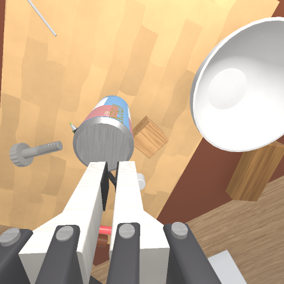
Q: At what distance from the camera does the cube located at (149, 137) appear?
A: 238 millimetres
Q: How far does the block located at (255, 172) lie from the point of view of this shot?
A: 303 millimetres
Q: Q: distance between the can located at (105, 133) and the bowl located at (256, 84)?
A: 256 millimetres
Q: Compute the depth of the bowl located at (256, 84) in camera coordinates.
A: 258 millimetres
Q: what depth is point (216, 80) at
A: 252 millimetres
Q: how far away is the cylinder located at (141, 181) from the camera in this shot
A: 293 millimetres
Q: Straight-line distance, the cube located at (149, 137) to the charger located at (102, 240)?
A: 268 millimetres
